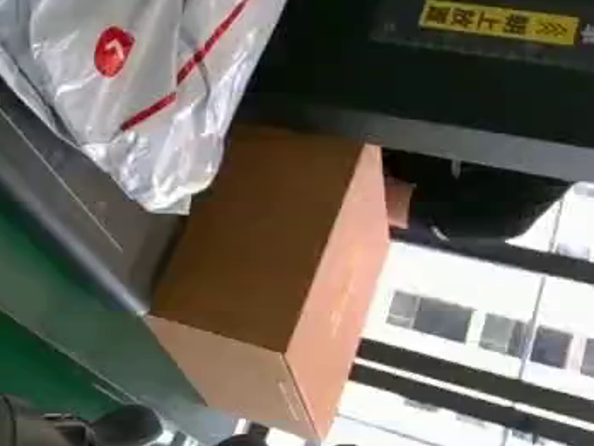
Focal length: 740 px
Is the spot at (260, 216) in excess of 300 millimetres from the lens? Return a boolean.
True
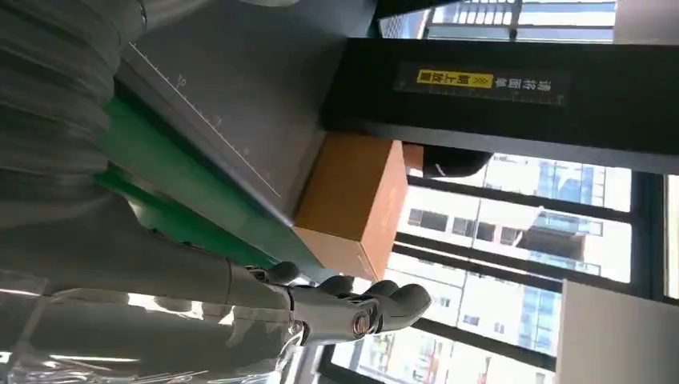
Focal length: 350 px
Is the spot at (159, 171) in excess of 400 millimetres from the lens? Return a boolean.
False
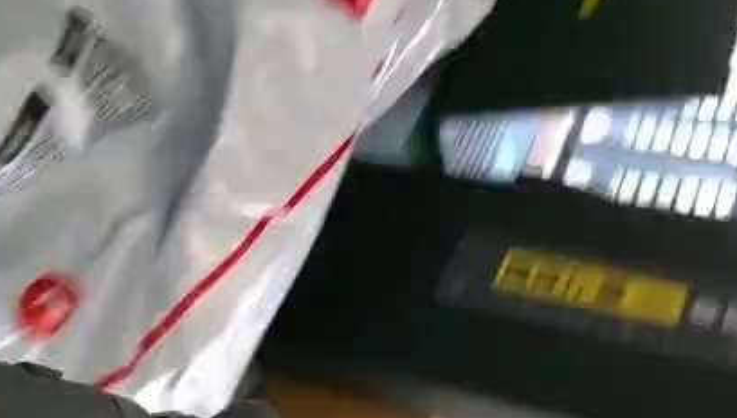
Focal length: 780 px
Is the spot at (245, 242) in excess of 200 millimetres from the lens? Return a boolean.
True
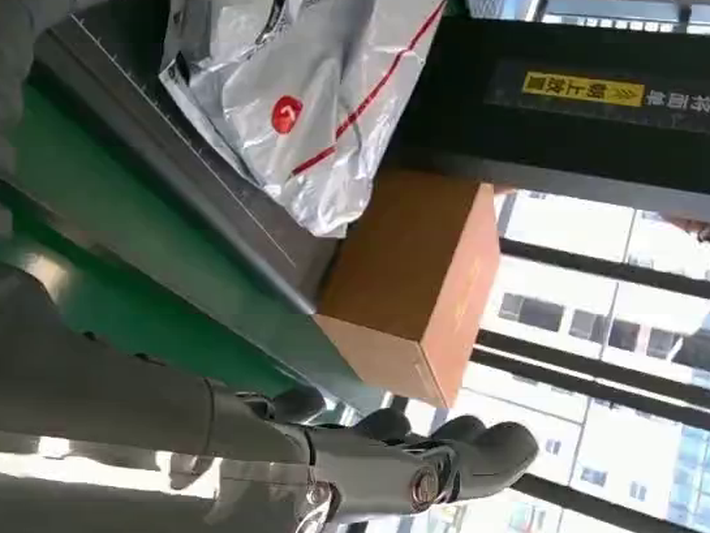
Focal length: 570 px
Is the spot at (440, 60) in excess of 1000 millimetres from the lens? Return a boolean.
False
